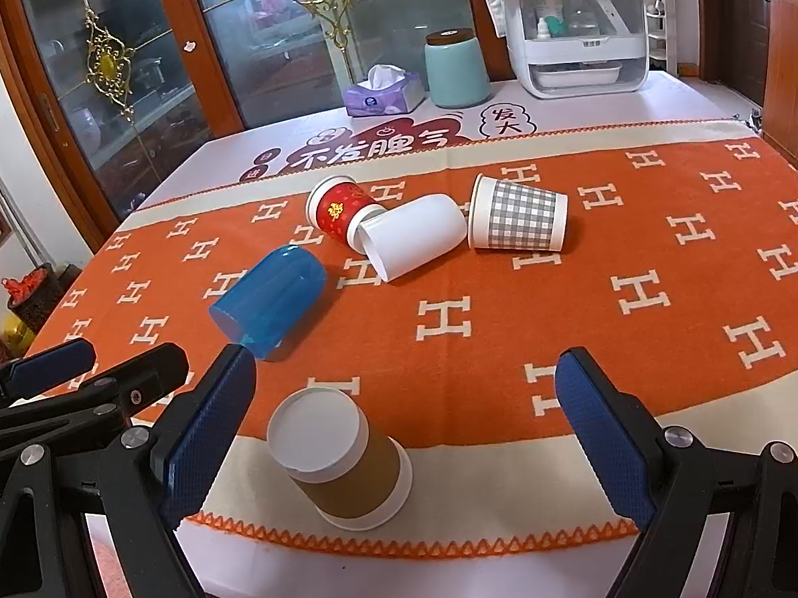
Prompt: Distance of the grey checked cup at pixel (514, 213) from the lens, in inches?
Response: About 14.1 in.

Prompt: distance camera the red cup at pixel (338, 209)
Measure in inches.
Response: About 16.8 in.

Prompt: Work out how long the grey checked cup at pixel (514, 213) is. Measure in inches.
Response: About 3.5 in.

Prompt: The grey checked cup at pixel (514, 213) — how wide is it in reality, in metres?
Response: About 0.062 m.

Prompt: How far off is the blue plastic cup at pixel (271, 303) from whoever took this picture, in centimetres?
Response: About 34.4 cm.

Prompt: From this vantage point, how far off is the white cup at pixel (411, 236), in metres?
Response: About 0.377 m.

